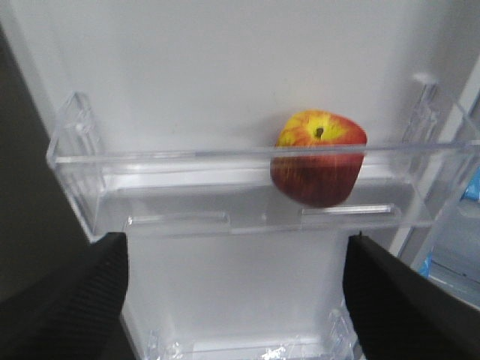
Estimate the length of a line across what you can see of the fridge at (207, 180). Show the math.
Real span ≈ 27.9 cm
Edges: (58, 180), (470, 180)
Apparent span = 470 - 58 = 412 px
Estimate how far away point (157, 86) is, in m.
0.289
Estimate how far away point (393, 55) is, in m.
0.290
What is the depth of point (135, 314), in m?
0.457
